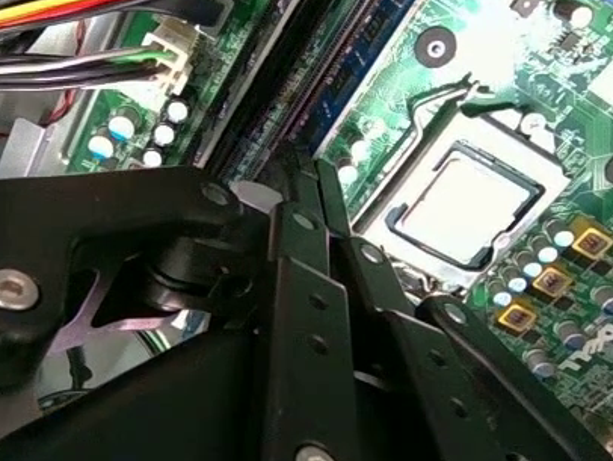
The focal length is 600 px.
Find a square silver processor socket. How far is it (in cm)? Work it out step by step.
Pixel: (470, 188)
Opposite edges: (407, 262), (517, 132)
Size in pixels = sqrt((517 - 407)^2 + (262 - 132)^2) = 170 px
Actual size ≈ 5.5 cm
Distance = focal length * actual size / size in pixels = 600 * 5.5 / 170 = 19.4 cm
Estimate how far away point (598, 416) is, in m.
0.246
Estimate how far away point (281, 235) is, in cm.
11.5
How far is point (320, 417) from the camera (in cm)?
7.3
